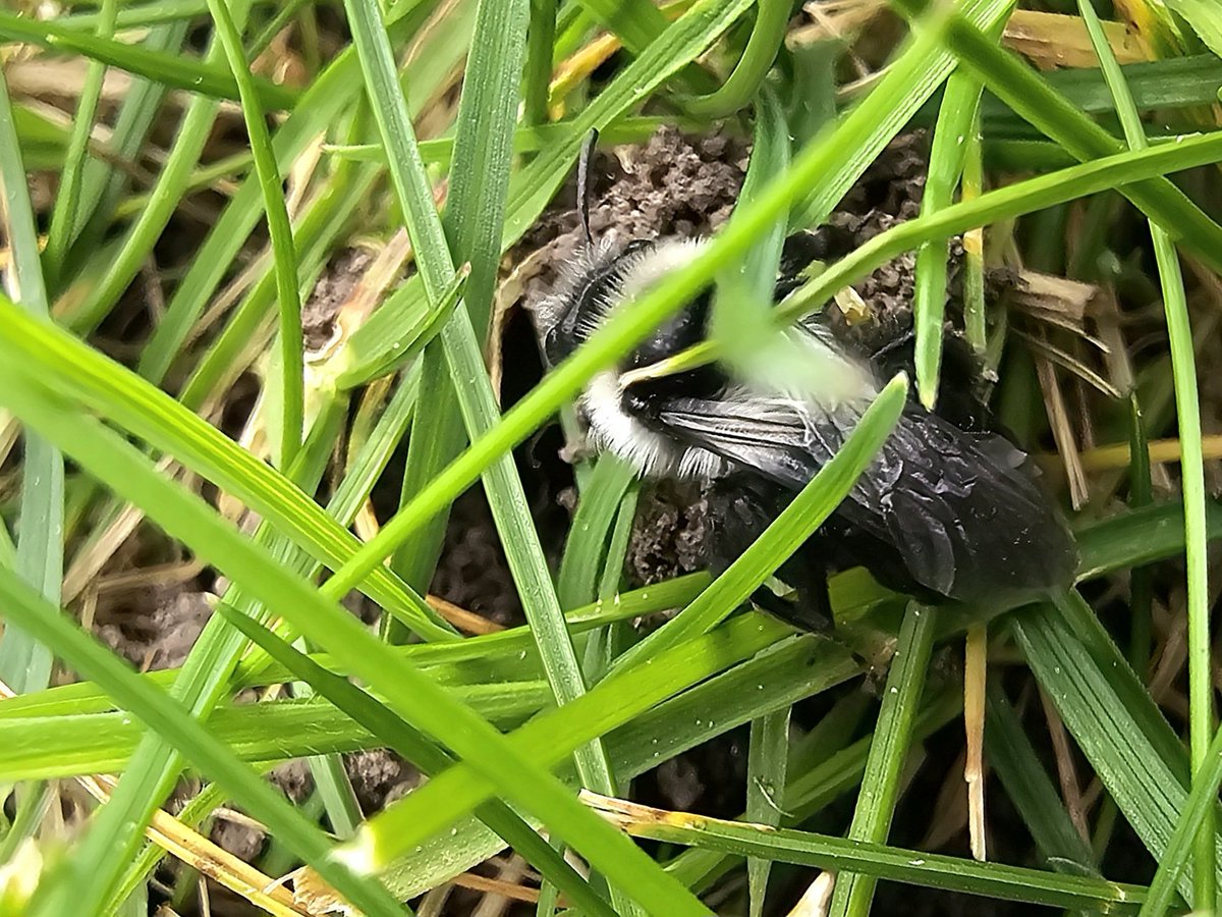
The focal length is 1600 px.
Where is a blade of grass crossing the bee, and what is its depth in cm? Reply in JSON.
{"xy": [750, 561], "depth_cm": 3.7}
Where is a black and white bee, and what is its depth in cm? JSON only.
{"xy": [786, 438], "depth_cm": 4.0}
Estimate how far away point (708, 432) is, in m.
0.042
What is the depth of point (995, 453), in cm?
3.9
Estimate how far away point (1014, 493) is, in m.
0.039
